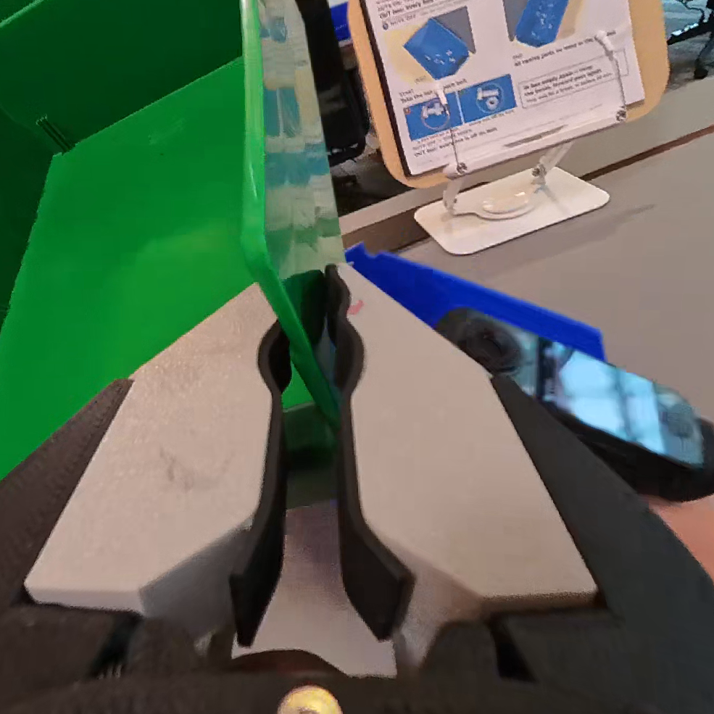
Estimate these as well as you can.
Q: Could you estimate how far pixel (x=75, y=510) is from the camera? Answer in centimetres.
A: 7.2cm.
Q: Find the distance between the empty green bin at (x=72, y=227) and the camera. Answer in centimetres.
A: 29.6cm.
Q: In this picture, how far from the camera is the blue bin at (x=449, y=295)? Answer in centimetres.
A: 25.1cm.
Q: What is the depth value of the white stand at (x=534, y=211)? Answer in centimetres.
A: 78.9cm.
Q: Quick one: depth of pixel (x=162, y=321)? Answer in centimetres.
A: 23.3cm.
Q: Taking pixel (x=451, y=646) as the reference, how far behind it is pixel (x=649, y=123) in depth? Answer in centimetres.
A: 86.6cm.
